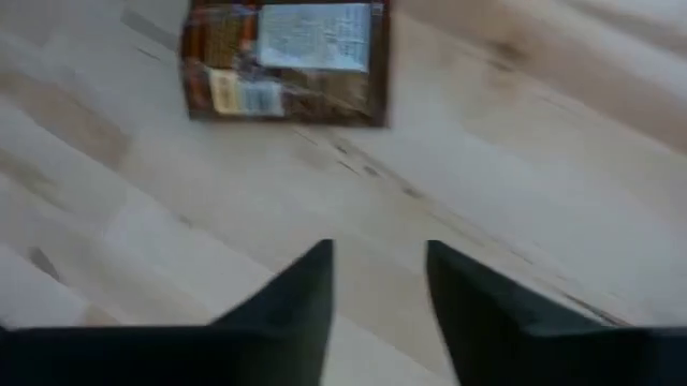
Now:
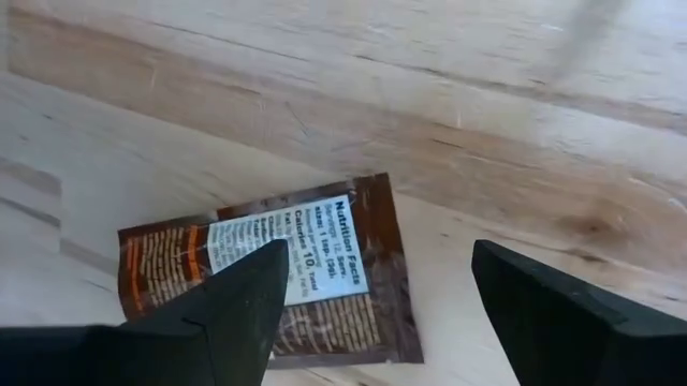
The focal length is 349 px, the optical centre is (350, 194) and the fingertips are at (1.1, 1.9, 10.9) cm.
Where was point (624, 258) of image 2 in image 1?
[523, 70]
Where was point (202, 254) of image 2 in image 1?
[254, 25]
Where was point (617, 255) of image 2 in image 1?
[520, 67]
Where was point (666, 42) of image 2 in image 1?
out of view
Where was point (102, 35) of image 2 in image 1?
out of view
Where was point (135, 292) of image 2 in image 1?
[196, 50]
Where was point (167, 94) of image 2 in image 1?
out of view
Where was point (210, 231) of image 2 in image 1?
[263, 9]
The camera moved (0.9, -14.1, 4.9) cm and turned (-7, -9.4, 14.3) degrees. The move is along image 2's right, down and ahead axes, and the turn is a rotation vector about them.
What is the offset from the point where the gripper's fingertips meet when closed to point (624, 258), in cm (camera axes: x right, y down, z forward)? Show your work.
Match in image 1: (523, 70)
Lens distortion: small
Corrected for the turn = (523, 70) rotated by (7, 9.4, -14.3) degrees = (566, -50)
Parallax in y = -50 - 258 = -308 px
Pixels from centre = -50 - 194 = -244 px
Depth = (focal length × move down - pixels from centre × move ahead) / parallax = (349 × (-14.1) - (-244) × 4.9) / (-308) = (-4920.9 - (-1195.6)) / (-308) = -3725.3 / (-308) = 12.1 cm
Right of the camera = (x - centre x) × depth / focal length = (624 - 350) × 12.1 / 349 = 9.5 cm
Down from the camera = (y - centre y) × depth / focal length = (258 - 194) × 12.1 / 349 = 2.2 cm
Offset = (right, down, depth) - fingertips = (9.5, 2.2, 12.1) - (1.1, 1.9, 10.9) = (8.4, 0.3, 1.2) cm
Between the fingers? no
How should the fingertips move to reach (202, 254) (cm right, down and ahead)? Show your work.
Match in image 1: (254, 25)
Lens distortion: small
Corrected for the turn = (254, 25) rotated by (7, 9.4, -14.3) degrees = (264, 1)
Parallax in y = 1 - 254 = -253 px
Pixels from centre = 1 - 194 = -193 px
Depth = (focal length × move down - pixels from centre × move ahead) / parallax = (349 × (-14.1) - (-193) × 4.9) / (-253) = (-4920.9 - (-945.7)) / (-253) = -3975.2 / (-253) = 15.7 cm
Right of the camera = (x - centre x) × depth / focal length = (202 - 350) × 15.7 / 349 = -6.7 cm
Down from the camera = (y - centre y) × depth / focal length = (254 - 194) × 15.7 / 349 = 2.7 cm
Offset = (right, down, depth) - fingertips = (-6.7, 2.7, 15.7) - (1.1, 1.9, 10.9) = (-7.8, 0.8, 4.8) cm
Between the fingers? no
